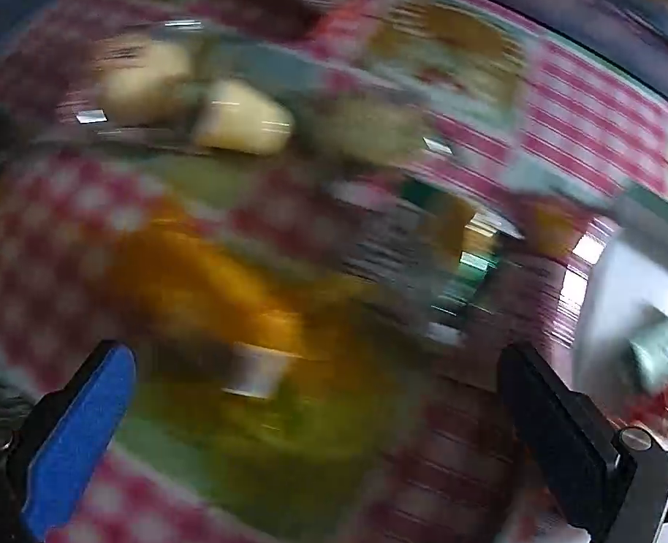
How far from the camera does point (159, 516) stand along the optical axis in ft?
0.56

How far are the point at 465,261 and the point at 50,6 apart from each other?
37.4 centimetres

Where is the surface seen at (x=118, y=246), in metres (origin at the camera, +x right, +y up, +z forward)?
(-0.109, 0.011, 0.210)

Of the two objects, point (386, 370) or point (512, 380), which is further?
point (386, 370)

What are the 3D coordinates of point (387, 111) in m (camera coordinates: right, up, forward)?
(0.029, 0.083, 0.222)

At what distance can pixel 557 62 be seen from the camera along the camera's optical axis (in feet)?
0.90

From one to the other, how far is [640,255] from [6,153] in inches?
15.68

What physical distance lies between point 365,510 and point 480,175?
181 millimetres

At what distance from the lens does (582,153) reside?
0.25 metres

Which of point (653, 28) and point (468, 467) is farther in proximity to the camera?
point (653, 28)

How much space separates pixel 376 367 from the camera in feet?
0.66

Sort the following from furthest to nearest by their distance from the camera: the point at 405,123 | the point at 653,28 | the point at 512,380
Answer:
the point at 653,28 > the point at 405,123 > the point at 512,380

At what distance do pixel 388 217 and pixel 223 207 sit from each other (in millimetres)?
85

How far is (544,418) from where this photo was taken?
89 mm

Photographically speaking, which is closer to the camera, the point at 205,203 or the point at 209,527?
the point at 209,527

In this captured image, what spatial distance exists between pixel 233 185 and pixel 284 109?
5.0 centimetres

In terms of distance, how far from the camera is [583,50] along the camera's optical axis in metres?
0.28

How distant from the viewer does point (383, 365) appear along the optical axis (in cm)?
20.0

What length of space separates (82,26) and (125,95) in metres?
0.14

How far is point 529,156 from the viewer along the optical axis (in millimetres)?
243

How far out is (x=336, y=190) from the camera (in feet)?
0.75

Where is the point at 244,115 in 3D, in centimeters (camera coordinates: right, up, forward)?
(-4.4, 7.6, 20.7)

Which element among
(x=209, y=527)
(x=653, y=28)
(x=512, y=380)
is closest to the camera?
(x=512, y=380)
